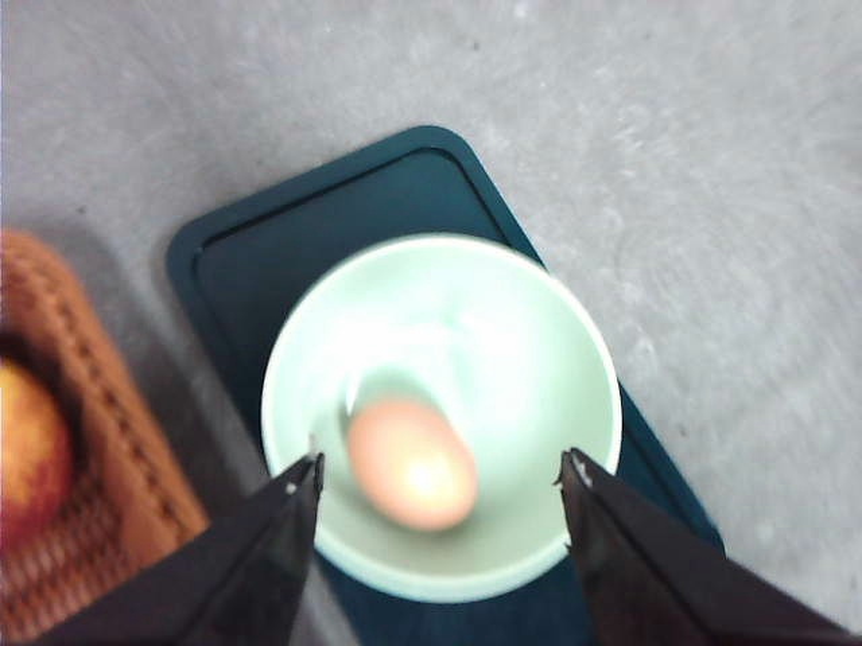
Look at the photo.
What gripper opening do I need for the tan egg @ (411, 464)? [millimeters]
66 millimeters
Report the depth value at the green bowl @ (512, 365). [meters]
0.289 meters
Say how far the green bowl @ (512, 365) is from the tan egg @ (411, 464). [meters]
0.070 meters
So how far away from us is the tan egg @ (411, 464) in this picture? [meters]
0.254 meters
